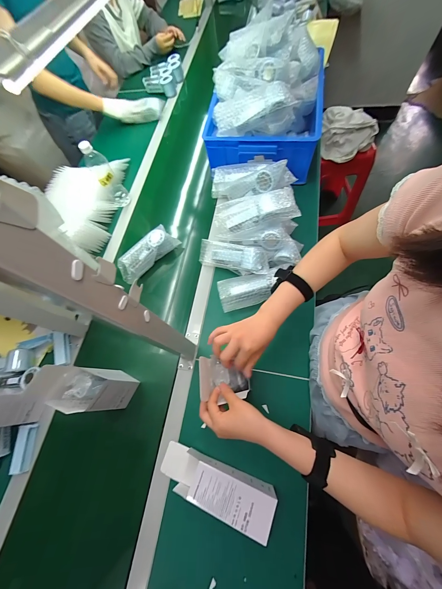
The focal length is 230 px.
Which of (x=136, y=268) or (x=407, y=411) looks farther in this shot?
(x=136, y=268)

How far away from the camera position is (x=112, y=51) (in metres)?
1.15

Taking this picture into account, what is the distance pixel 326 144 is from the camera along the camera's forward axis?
3.295 ft

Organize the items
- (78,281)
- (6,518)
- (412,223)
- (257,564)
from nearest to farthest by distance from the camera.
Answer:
1. (78,281)
2. (412,223)
3. (257,564)
4. (6,518)

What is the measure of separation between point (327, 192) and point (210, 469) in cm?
187.5

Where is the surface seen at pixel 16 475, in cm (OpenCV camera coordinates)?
(-49.0, 43.3, 54.8)

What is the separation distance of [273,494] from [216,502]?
0.374 ft

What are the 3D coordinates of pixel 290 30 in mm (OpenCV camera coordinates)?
(206, -785, 681)

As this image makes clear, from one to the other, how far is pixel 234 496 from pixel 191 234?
0.69 metres

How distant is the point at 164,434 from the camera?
21.69 inches

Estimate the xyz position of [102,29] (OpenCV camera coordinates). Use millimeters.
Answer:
(-550, -1233, 1066)

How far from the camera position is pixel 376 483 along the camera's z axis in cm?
30.4

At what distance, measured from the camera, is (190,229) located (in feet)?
2.56

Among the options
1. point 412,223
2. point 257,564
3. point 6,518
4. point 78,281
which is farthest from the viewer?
point 6,518

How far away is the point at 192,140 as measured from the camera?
1147mm

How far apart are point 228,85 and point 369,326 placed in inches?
29.75

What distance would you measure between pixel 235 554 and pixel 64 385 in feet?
1.60

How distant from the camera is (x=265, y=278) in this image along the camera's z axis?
24.12 inches

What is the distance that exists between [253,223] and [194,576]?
2.548ft

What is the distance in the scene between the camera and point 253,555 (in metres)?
0.46

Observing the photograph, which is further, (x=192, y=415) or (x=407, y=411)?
(x=192, y=415)

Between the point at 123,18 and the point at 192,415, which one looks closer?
the point at 192,415

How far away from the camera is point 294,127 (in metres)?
0.72
